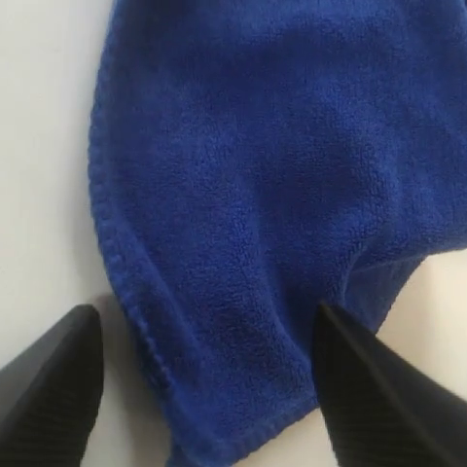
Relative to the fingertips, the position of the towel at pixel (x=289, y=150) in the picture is higher.
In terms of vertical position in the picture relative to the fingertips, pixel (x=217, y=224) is further up.
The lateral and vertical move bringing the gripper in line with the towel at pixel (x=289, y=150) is 27 millimeters right and 37 millimeters up.
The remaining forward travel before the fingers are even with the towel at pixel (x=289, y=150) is 49 millimeters.
